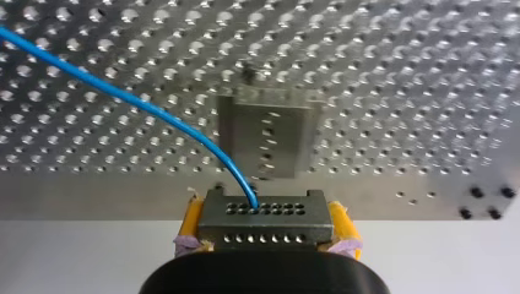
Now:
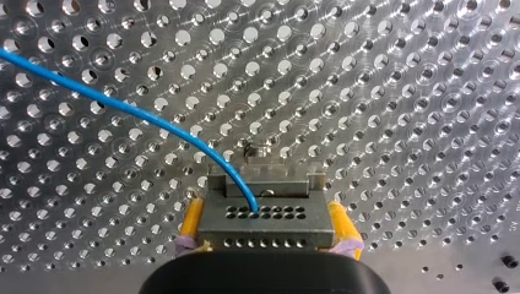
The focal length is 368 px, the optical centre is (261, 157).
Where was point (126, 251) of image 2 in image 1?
[126, 159]
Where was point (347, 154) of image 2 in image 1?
[342, 83]
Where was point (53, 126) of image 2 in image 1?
[51, 32]
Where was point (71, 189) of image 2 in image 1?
[73, 96]
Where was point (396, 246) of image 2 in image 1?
[377, 172]
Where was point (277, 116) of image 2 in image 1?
[278, 39]
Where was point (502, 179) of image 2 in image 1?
[482, 117]
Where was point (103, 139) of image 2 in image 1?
[104, 48]
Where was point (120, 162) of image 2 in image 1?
[120, 73]
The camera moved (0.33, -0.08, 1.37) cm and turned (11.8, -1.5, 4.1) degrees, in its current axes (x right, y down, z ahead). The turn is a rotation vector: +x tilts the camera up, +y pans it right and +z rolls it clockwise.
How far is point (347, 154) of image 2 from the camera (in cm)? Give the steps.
Match in image 1: (342, 83)
Lens distortion: small
Without the rotation = (342, 83) rotated by (-11.8, 1.5, -4.1) degrees = (348, 154)
Disparity in x = 348 − 347 = 1 px, too small to triangulate
Depth by eye ≈ 25.7 cm
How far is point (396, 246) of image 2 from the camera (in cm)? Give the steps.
Match in image 1: (377, 172)
Lens distortion: small
Without the rotation = (377, 172) rotated by (-11.8, 1.5, -4.1) degrees = (395, 241)
Disparity in y = 241 − 246 = -5 px, too small to triangulate
Depth by eye ≈ 29.9 cm
